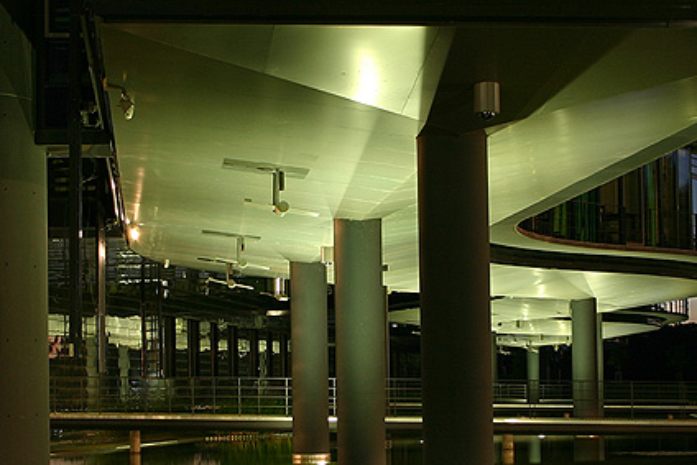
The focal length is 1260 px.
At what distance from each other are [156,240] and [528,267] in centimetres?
1199

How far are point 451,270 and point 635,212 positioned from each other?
26.6 meters

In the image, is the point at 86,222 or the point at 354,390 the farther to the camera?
the point at 86,222

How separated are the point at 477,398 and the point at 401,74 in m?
3.90

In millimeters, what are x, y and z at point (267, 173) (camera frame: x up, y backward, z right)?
(886, -19284, -1233)

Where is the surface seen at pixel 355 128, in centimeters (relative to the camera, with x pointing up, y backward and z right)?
(131, -1622, 9)

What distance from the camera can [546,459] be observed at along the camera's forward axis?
88.3 feet

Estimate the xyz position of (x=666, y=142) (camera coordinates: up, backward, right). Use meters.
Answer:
(1.20, -17.02, 4.26)

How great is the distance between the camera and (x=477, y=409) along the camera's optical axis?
14.8 meters

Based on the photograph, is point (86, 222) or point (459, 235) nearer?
point (459, 235)

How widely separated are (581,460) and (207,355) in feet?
111

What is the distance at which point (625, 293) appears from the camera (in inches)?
1772

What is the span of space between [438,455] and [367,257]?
802cm

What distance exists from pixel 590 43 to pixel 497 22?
4.00 feet

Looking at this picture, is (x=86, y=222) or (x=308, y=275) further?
(x=86, y=222)

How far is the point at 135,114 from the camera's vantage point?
15739 millimetres

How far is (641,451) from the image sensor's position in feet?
98.2

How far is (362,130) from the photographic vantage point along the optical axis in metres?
16.3

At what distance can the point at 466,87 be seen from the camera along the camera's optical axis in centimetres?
1435

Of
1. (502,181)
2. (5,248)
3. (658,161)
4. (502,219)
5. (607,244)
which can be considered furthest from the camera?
(658,161)

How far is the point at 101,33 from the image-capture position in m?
12.2

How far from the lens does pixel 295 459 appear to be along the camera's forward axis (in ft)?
85.3

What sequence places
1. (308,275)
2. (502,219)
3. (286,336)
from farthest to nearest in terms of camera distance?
(286,336)
(308,275)
(502,219)
